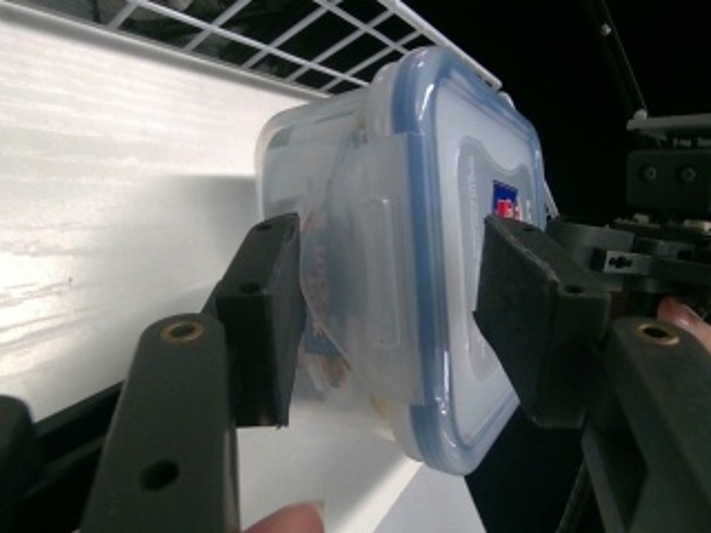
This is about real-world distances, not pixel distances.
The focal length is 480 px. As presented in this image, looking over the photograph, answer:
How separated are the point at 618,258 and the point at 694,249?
46 millimetres

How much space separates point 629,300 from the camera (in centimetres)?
21.8

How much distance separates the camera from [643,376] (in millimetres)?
61

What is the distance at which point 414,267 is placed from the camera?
0.326ft

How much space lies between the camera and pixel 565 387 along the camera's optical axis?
0.080m

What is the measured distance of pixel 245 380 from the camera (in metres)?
0.082

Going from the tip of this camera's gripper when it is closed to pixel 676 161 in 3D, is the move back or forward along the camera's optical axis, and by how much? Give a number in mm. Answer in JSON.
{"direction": "forward", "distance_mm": 128}

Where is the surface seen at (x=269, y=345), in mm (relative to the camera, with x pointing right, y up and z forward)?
(-14, -13, 80)

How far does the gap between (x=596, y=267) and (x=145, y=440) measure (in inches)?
6.68

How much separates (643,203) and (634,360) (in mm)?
226

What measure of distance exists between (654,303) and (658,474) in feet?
0.622

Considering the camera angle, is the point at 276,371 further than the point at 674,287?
No

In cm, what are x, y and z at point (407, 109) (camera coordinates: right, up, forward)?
(1.1, 3.2, 10.0)

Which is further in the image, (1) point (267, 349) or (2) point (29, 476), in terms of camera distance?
(1) point (267, 349)

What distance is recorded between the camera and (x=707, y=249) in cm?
19.0

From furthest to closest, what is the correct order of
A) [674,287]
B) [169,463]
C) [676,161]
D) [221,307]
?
[676,161] → [674,287] → [221,307] → [169,463]

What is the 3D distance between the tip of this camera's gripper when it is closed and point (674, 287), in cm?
15.4

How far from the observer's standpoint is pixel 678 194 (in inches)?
9.29

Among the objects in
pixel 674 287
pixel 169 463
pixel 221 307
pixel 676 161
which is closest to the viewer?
pixel 169 463

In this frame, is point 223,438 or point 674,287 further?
point 674,287

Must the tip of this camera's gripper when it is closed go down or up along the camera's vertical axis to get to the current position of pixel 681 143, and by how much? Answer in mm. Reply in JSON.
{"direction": "up", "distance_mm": 59}

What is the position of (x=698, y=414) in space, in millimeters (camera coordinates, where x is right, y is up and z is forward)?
(40, -17, 55)

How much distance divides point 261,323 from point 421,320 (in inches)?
1.43

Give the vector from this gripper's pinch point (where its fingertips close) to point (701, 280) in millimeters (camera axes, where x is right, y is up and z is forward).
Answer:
(127, -10, 75)

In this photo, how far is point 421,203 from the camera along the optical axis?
97 millimetres

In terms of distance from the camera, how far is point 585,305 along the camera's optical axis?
0.241 ft

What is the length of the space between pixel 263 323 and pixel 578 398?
54 millimetres
